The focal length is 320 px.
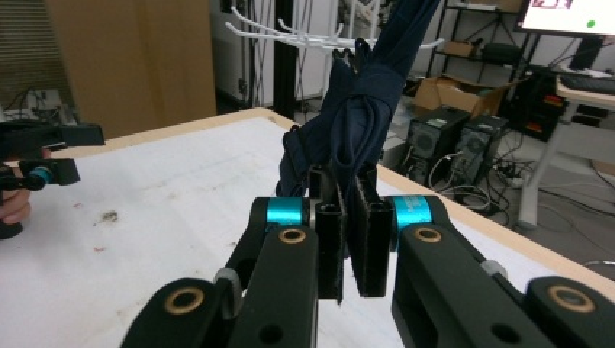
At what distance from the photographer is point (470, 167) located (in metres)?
1.675

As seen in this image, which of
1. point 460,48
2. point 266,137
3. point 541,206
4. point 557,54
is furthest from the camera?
point 460,48

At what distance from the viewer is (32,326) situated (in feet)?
0.831

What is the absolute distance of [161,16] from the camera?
167.5 cm

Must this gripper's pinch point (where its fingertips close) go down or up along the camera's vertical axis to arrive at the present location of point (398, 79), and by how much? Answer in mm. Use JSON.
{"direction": "up", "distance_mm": 38}

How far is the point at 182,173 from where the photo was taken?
0.467 metres

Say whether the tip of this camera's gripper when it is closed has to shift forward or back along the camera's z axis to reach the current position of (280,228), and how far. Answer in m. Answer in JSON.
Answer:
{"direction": "back", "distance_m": 0.039}

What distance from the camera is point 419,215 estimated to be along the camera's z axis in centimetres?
8.3

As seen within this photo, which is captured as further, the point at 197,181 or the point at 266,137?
the point at 266,137

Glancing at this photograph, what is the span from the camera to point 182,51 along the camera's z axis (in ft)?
5.947

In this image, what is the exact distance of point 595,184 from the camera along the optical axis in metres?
1.943

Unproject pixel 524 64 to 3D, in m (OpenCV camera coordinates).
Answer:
(1.844, -0.926, 2.655)

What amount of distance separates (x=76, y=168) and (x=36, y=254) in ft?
0.372

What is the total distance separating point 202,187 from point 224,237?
110 mm

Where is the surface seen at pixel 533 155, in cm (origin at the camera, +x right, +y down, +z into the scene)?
(163.5, -12.8, 226.6)

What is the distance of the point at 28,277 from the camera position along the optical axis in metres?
0.292

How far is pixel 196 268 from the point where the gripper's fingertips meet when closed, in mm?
252

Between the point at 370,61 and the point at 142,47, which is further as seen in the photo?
the point at 142,47

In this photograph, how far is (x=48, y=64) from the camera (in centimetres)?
221.8

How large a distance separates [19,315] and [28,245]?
9.3cm

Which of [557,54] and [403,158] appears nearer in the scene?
[403,158]

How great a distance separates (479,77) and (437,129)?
6.174 ft

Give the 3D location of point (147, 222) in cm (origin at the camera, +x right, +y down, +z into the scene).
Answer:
(-18.8, 5.8, 36.9)

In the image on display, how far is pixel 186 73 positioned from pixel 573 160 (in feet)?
8.867

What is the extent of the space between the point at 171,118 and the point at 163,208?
1732 mm

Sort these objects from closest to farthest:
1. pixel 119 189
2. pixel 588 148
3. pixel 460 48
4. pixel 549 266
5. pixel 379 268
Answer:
pixel 379 268 < pixel 549 266 < pixel 119 189 < pixel 588 148 < pixel 460 48

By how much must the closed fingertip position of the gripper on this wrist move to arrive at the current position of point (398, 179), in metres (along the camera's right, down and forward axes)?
(0.141, 0.003, 0.407)
